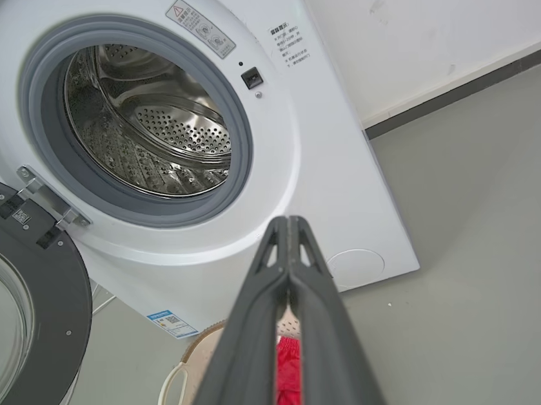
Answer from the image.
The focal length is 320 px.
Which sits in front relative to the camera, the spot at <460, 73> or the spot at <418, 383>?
It looks like the spot at <418, 383> is nearer.

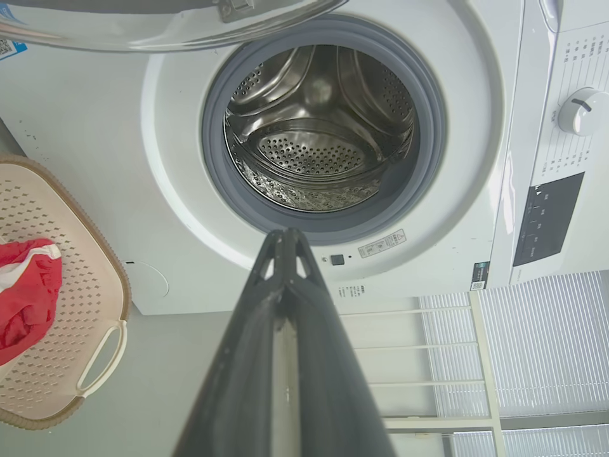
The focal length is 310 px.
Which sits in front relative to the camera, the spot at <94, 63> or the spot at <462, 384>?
It looks like the spot at <94, 63> is nearer.

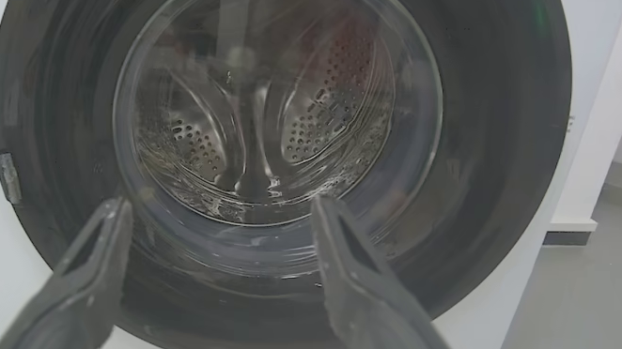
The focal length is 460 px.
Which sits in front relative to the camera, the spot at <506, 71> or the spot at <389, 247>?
It looks like the spot at <506, 71> is nearer.

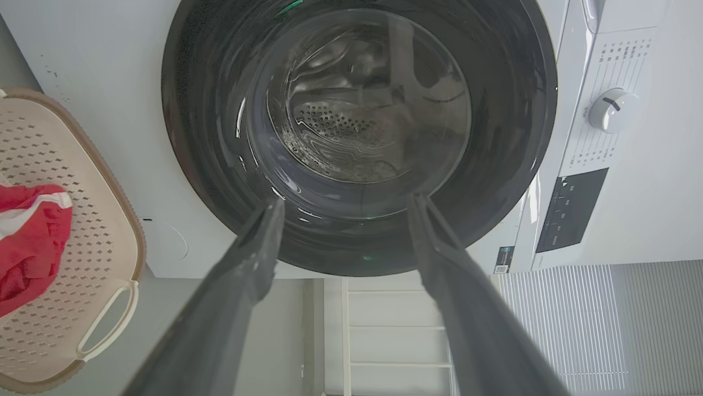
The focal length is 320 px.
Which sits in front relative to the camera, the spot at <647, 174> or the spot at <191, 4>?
It looks like the spot at <191, 4> is nearer.

